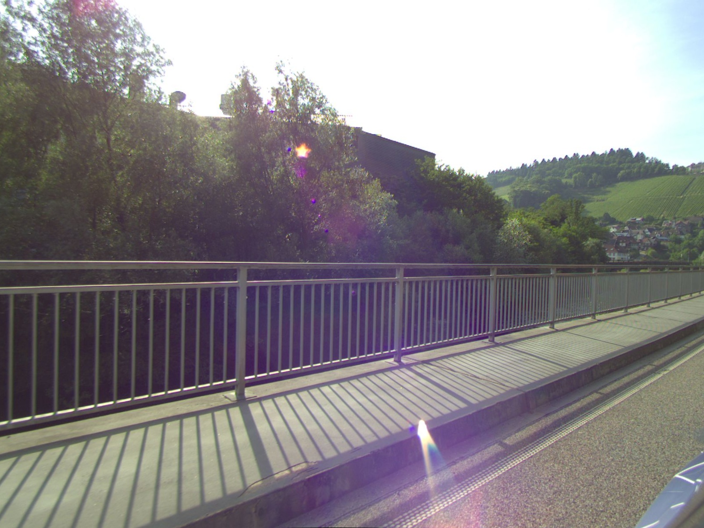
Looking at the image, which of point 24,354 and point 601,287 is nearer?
point 601,287

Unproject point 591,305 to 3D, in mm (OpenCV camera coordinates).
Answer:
(5273, 868, 9812)

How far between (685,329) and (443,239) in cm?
3012

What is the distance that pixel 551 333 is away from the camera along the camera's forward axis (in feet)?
25.1

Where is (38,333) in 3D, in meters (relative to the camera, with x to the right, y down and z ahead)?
(-12.51, 2.69, 17.10)

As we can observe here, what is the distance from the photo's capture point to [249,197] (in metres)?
26.5

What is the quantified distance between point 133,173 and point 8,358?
10019 millimetres

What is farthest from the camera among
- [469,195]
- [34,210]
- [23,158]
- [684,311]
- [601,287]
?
[469,195]

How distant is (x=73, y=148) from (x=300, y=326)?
16.4 meters

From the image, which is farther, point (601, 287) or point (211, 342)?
point (211, 342)

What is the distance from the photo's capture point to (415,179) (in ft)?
150

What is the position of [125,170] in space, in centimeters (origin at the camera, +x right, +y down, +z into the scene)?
(-832, -331, 1575)

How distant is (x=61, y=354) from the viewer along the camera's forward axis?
2162 cm

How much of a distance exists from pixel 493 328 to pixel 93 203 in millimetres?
18600

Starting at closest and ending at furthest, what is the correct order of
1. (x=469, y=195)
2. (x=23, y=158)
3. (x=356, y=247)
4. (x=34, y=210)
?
(x=34, y=210)
(x=23, y=158)
(x=356, y=247)
(x=469, y=195)

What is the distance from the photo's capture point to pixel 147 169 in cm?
1604

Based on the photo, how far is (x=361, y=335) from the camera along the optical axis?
1278 inches

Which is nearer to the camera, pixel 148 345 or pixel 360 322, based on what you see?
pixel 148 345

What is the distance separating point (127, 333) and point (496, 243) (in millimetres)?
33765

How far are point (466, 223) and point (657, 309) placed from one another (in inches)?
1037

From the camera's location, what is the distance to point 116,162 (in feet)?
60.0

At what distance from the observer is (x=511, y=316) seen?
7453 mm

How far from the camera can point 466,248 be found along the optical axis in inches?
1455
